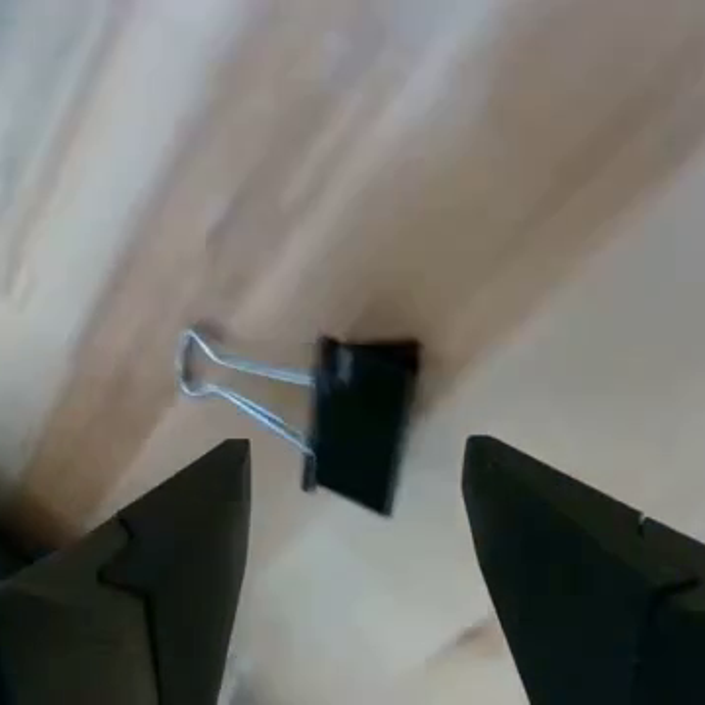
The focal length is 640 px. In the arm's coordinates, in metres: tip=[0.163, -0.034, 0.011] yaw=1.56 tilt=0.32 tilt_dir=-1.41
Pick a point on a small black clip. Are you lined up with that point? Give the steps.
Small black clip: pixel (357, 423)
Where the gripper would land: (386, 416)
Error right in the picture ≈ -0.006 m
Error up in the picture ≈ -0.003 m
Picture right, in the arm's axes = (cos(yaw), sin(yaw)) = (cos(1.56), sin(1.56)) = (0.011, 1.000)
Picture up, in the arm's axes = (-sin(yaw), cos(yaw)) = (-1.000, 0.011)
Move = error right · picture right + error up · picture up = -0.006 · (0.011, 1.000) + (-0.003) · (-1.000, 0.011) = (0.003, -0.006) m
New position = tip + move = (0.163, -0.034) + (0.003, -0.006) = (0.166, -0.040) m
Distance to move = √(0.003² + (-0.006)²) = 0.007 m
Lined up (within 0.02 m)? 0.007 < 0.02, so yes
